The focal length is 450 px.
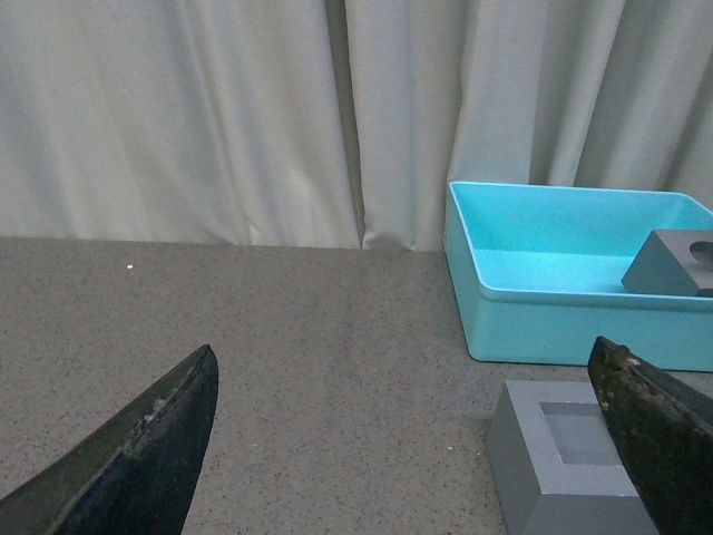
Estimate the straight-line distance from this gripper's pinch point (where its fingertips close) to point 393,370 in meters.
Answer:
0.36

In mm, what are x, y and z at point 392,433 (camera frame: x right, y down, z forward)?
(33, 140, 394)

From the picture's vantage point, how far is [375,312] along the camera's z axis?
533 mm

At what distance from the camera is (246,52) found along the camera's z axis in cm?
52.1

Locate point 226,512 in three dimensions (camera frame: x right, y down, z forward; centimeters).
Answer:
(-9.7, 17.9, 33.3)

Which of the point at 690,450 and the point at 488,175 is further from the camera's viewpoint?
the point at 488,175

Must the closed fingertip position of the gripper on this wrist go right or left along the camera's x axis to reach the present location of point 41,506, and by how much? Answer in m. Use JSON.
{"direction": "left", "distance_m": 0.052}

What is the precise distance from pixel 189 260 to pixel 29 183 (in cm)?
24.7

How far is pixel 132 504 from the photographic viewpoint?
0.220 feet

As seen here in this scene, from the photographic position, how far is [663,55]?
51.3 cm

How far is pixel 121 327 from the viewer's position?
1.638ft

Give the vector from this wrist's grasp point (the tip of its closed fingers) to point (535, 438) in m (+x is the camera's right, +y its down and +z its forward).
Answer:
(0.112, 0.093, 0.199)

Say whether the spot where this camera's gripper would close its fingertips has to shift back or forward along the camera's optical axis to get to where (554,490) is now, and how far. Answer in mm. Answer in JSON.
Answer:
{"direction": "forward", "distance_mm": 169}

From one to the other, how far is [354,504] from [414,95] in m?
0.45

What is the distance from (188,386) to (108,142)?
0.60 m

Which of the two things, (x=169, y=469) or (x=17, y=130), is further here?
(x=17, y=130)

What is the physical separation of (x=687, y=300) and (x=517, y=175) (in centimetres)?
26.5

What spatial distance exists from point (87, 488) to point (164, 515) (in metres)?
0.02

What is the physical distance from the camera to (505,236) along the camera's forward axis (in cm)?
63.6

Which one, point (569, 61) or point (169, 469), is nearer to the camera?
point (169, 469)

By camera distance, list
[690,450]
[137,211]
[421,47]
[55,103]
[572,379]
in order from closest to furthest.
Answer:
[690,450]
[572,379]
[421,47]
[55,103]
[137,211]

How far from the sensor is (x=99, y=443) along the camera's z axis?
6.8cm

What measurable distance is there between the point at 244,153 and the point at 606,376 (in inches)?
21.86

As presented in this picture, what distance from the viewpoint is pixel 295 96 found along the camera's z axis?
21.15 inches

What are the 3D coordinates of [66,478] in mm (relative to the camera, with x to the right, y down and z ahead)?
(-41, 29, 62)

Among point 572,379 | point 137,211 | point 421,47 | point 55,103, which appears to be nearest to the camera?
point 572,379

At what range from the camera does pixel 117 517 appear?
6.4cm
